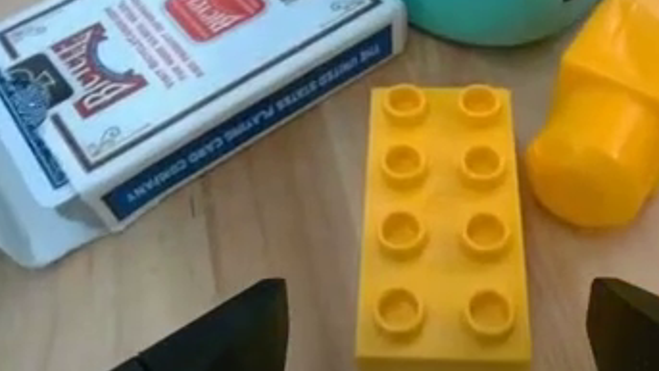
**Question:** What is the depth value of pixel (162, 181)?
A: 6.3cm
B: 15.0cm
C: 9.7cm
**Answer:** B

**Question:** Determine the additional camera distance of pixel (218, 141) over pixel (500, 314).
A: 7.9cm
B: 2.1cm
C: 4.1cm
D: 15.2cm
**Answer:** C

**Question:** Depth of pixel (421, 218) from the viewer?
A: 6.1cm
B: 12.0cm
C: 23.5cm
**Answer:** B

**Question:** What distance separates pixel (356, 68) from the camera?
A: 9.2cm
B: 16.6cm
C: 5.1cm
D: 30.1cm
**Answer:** B

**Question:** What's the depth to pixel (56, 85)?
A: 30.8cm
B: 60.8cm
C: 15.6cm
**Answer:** C

